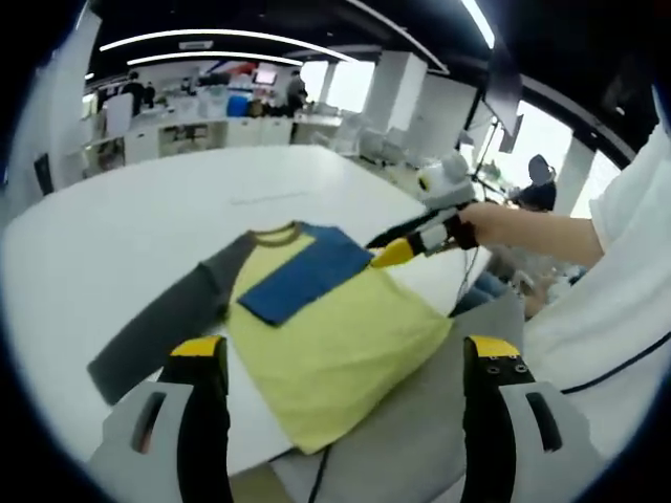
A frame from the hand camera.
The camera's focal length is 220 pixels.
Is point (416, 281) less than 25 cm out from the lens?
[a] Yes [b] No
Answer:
[b] No
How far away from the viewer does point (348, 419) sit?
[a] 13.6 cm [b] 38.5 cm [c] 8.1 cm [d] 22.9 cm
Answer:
[d] 22.9 cm
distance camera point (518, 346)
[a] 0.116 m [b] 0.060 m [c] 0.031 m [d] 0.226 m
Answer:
[d] 0.226 m
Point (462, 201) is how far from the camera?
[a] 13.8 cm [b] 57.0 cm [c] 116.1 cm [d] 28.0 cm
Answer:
[d] 28.0 cm
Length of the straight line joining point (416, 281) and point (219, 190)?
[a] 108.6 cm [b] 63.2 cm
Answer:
[b] 63.2 cm
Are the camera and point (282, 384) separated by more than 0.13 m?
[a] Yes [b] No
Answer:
[a] Yes
